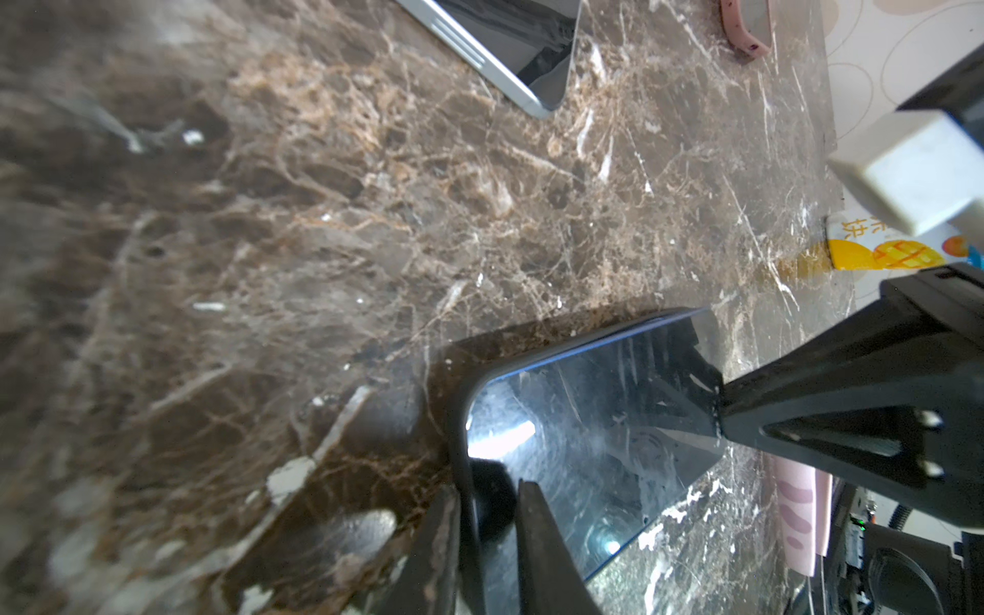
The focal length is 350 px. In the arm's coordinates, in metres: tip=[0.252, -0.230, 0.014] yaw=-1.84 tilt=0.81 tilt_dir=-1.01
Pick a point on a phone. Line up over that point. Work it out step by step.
Phone: at (510, 37)
Where the gripper would land: (484, 507)
Offset right in the image ≈ 0.010 m
Offset up in the image ≈ 0.137 m
Image right, in the arm's axes = (cos(yaw), sin(yaw)) = (cos(-1.84), sin(-1.84)) = (-0.266, -0.964)
Image up, in the arm's axes = (-sin(yaw), cos(yaw)) = (0.964, -0.266)
Move = offset right * image right + offset up * image up = 0.010 * (-0.266, -0.964) + 0.137 * (0.964, -0.266) = (0.129, -0.046) m
Target = tip + move = (0.252, -0.230) + (0.129, -0.046) = (0.381, -0.276) m
Distance to move = sqrt(0.129^2 + (-0.046)^2) = 0.137 m
Already lined up (within 0.02 m)? 0.137 >= 0.02, so no
